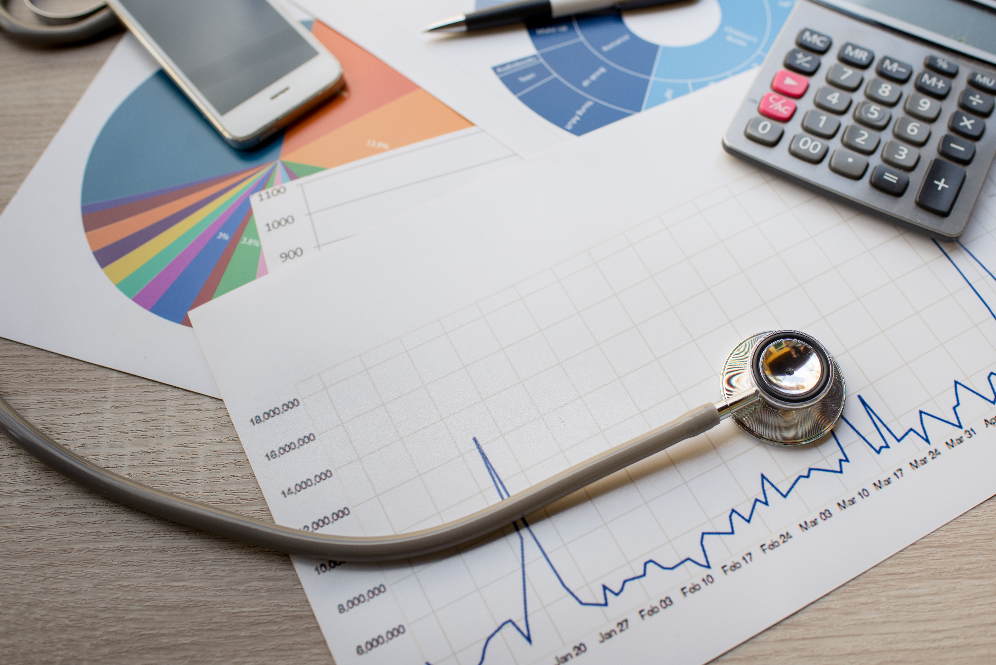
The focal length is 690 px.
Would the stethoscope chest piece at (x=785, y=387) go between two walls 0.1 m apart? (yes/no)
Yes.
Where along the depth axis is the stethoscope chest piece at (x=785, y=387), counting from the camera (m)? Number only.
0.243
